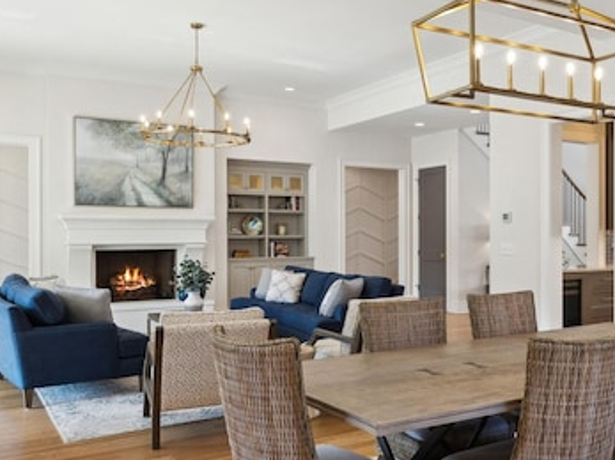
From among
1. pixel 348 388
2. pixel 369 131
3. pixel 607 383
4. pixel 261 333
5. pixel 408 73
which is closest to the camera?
pixel 607 383

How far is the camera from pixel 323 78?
821 centimetres

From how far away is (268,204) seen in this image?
9.94m

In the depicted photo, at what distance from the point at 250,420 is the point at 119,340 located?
3.40 m

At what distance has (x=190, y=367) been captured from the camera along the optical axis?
4.16m

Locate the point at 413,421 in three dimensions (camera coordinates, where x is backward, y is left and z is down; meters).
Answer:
(-1.93, -0.31, 0.56)

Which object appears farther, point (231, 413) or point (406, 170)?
point (406, 170)

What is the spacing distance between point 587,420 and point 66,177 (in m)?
7.34

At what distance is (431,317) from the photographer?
331cm

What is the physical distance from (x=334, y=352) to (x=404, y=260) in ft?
17.2

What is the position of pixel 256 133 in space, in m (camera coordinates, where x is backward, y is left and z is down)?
(-9.36, 0.67, -1.31)

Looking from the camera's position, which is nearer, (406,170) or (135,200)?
(135,200)

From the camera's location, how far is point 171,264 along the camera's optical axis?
903 centimetres

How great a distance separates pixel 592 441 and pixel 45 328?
13.2 feet

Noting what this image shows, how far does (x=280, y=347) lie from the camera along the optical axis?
6.35 feet

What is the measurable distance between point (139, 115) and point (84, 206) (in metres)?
1.27

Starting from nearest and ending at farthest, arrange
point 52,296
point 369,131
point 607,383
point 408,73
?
point 607,383 → point 52,296 → point 408,73 → point 369,131

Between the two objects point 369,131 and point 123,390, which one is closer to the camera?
point 123,390

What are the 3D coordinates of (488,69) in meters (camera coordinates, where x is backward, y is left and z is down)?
(-6.48, -1.77, -1.57)

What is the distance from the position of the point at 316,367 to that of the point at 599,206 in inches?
251

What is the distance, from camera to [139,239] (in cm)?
845

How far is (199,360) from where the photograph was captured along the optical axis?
4177mm

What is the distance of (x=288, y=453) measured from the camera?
77.7 inches
